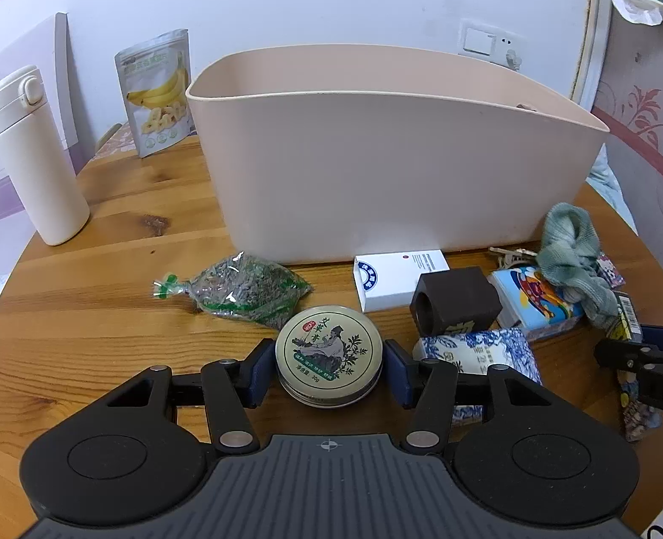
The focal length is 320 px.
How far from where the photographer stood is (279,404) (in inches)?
5.77

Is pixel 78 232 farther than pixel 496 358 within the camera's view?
Yes

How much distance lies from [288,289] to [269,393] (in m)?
0.056

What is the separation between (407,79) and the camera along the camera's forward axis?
0.943 feet

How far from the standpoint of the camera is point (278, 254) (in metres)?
0.190

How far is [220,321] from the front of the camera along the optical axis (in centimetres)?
18.0

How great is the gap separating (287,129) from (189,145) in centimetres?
29.8

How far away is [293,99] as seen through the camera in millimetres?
114

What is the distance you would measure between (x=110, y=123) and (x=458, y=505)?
737mm

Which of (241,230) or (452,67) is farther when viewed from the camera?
(452,67)

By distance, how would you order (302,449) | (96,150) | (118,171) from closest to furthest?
(302,449) → (118,171) → (96,150)

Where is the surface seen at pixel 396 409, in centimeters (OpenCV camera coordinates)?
(3.2, 7.0, 14.5)

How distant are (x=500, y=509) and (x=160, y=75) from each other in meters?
0.452

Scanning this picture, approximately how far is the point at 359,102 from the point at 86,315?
0.223 metres

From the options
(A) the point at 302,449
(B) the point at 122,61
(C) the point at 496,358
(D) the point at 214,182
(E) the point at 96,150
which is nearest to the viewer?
(A) the point at 302,449

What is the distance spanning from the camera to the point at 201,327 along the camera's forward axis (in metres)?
0.177

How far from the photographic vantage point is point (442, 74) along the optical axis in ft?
0.932

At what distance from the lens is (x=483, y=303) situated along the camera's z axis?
15.3 cm

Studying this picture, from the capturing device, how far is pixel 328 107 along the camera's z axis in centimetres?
11.9

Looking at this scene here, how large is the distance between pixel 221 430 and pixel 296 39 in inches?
23.84

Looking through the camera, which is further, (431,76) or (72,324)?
(431,76)

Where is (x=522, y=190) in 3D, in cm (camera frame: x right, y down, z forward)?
(12.0, -5.0, 16.8)

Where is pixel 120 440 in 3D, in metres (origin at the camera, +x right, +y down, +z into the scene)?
(-0.047, 0.038, 0.051)
